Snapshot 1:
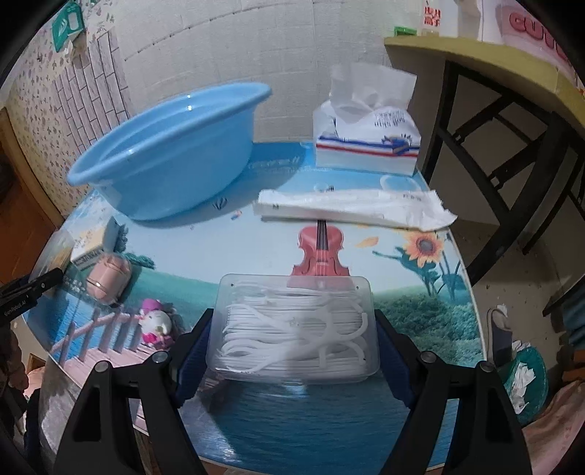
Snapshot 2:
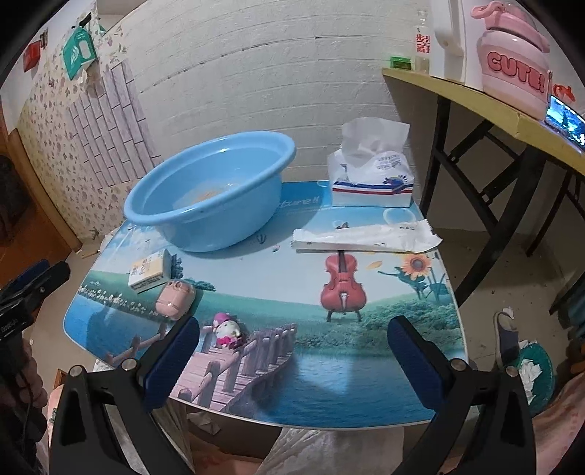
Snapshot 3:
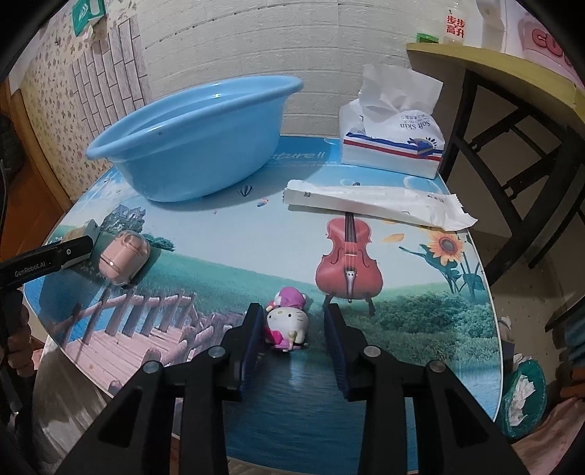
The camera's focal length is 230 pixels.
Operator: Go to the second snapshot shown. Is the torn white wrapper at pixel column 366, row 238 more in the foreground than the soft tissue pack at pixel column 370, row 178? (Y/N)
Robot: Y
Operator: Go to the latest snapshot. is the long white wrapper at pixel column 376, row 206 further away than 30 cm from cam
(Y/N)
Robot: N
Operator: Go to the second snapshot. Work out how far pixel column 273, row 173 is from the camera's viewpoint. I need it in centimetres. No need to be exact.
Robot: Somewhere near 22 cm.
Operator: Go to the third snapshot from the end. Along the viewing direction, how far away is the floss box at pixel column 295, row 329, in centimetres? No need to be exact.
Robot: That's 10 cm.
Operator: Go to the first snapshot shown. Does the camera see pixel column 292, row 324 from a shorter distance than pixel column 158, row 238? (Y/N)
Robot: Y
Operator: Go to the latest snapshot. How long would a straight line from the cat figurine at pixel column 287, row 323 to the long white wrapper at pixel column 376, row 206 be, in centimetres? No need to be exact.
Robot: The distance is about 12 cm.
